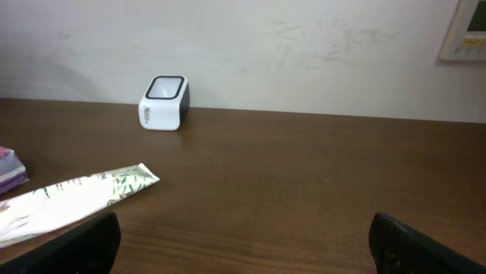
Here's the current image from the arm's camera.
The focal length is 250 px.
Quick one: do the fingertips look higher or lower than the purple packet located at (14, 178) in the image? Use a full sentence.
The fingertips are lower in the image.

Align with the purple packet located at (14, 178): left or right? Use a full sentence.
To reach the purple packet located at (14, 178), the hand has to go left.

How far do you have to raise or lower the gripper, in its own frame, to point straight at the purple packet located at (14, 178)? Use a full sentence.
For the arm to point straight at the purple packet located at (14, 178), its up/down shift in the gripper frame is 13.7 cm down.

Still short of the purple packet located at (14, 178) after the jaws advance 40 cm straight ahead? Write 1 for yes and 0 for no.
0

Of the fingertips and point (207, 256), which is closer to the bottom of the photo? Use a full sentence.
Point (207, 256) is closer to the bottom edge than the fingertips.

